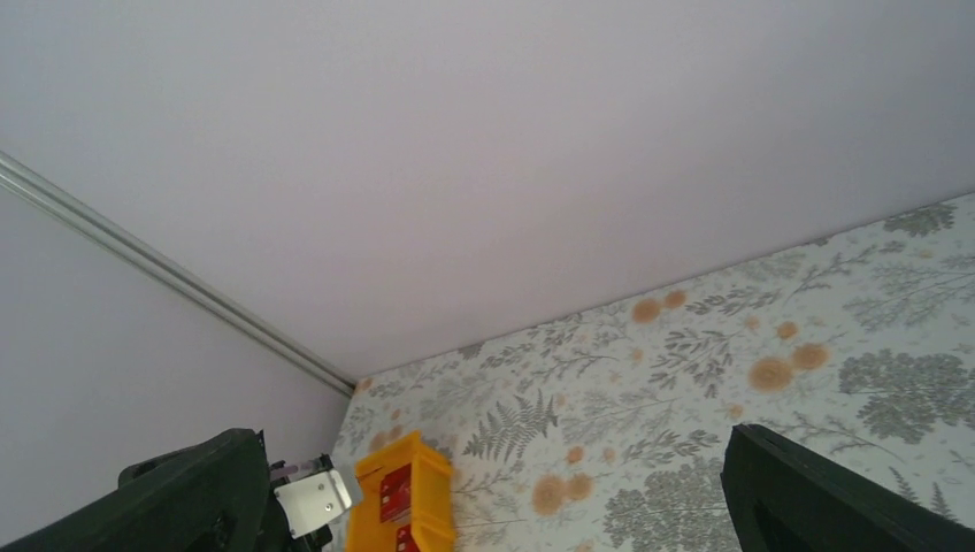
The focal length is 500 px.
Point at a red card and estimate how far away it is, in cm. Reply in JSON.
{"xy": [394, 489], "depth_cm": 69.1}
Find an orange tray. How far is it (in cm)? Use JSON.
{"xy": [431, 518], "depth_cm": 60.3}
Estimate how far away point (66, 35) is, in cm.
52.1
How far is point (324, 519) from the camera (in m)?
0.470
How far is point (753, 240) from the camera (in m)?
0.589
